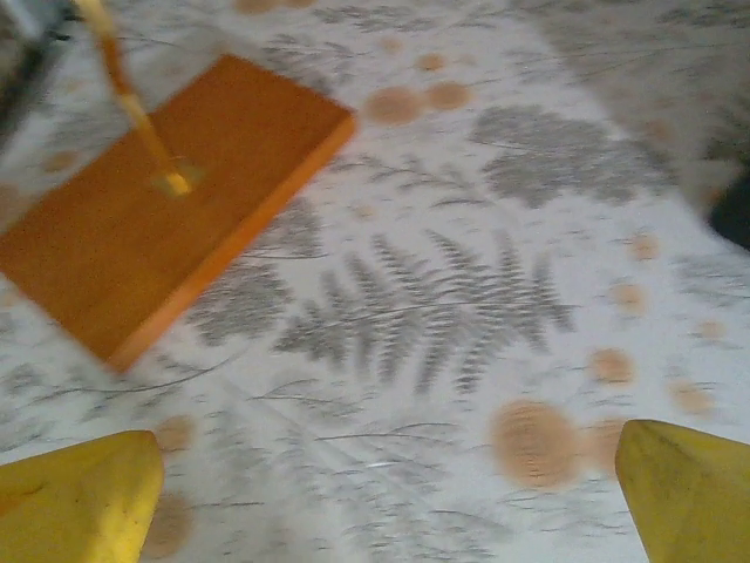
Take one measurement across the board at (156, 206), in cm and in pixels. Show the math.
Actual size: about 20.8 cm
Edge pixels: (51, 316), (281, 77)
Size in pixels = sqrt((281 - 51)^2 + (316 - 77)^2) = 332 px
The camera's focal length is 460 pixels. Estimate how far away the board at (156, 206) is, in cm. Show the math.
Distance from the camera = focal length * actual size / size in pixels = 460 * 20.8 / 332 = 28.8 cm
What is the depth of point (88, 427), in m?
0.229
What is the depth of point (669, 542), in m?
0.079
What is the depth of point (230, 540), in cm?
20.2
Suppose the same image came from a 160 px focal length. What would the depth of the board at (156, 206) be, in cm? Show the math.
Distance from the camera = focal length * actual size / size in pixels = 160 * 20.8 / 332 = 10.0 cm
